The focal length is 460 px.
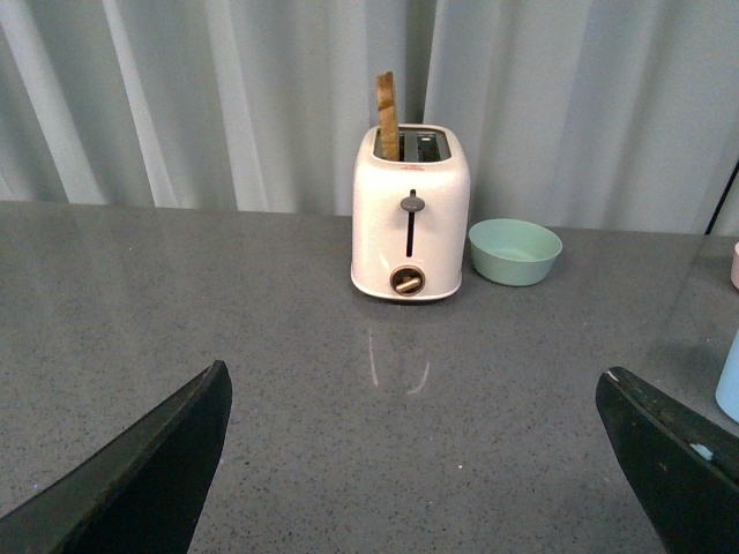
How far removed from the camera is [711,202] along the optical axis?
2.274 feet

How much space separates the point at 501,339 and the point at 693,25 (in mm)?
480

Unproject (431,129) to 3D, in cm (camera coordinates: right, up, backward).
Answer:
(8.6, 21.4, -63.9)

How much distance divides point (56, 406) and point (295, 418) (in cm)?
22.0

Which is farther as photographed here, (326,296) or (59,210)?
(59,210)

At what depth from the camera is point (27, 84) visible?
695 mm

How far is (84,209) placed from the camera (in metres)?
0.814

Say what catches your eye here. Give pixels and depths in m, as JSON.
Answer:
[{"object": "blue cup", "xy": [728, 382], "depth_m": 0.409}]

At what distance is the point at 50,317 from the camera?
530mm

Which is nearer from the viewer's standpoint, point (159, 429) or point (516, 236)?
point (159, 429)

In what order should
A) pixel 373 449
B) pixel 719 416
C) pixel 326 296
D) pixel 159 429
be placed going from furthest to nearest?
pixel 326 296
pixel 719 416
pixel 373 449
pixel 159 429

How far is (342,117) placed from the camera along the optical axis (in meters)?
0.681

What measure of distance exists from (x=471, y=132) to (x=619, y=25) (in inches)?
8.80

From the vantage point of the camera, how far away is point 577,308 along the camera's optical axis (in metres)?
0.552

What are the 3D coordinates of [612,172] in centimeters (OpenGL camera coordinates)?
(36.8, 16.8, -69.3)

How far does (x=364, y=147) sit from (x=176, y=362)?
319mm

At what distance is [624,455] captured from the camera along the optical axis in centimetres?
9.1

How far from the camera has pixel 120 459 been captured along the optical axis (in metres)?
0.069
